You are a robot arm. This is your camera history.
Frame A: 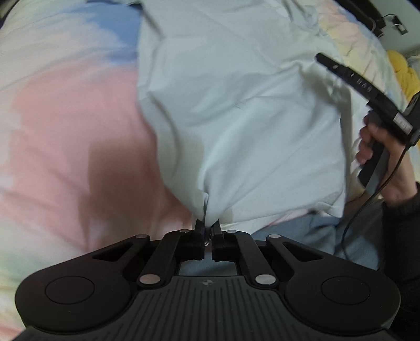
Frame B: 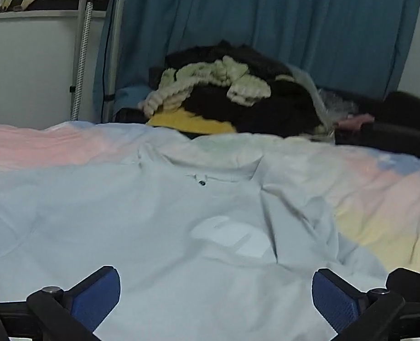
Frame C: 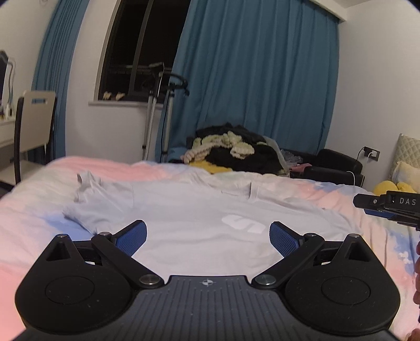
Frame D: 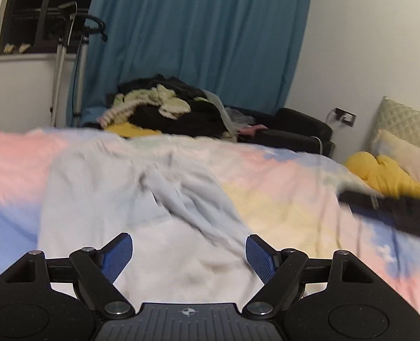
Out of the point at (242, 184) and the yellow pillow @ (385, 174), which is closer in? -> The point at (242, 184)
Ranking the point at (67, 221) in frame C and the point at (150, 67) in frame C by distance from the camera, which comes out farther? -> The point at (150, 67) in frame C
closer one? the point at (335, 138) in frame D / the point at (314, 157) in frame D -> The point at (314, 157) in frame D
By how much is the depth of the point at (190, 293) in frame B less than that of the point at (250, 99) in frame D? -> 1631 mm
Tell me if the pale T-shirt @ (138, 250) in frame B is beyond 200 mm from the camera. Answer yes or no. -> Yes
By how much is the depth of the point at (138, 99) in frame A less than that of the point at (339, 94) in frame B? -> 1602 mm
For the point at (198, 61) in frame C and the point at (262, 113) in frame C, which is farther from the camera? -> The point at (262, 113) in frame C
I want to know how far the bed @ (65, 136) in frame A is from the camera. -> 165 mm
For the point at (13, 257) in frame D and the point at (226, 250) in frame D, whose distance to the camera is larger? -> The point at (226, 250) in frame D
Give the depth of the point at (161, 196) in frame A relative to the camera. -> 192 mm
